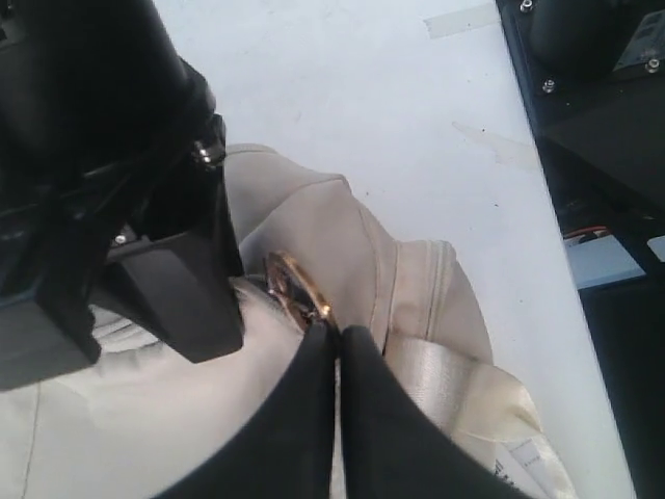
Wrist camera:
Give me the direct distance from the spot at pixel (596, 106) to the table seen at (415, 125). 13.0cm.
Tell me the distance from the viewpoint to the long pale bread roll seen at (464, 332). No long pale bread roll in view, so I can't say.
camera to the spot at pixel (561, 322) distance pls 33.8cm.
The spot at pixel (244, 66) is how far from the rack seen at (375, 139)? I can't find the rack in this picture.
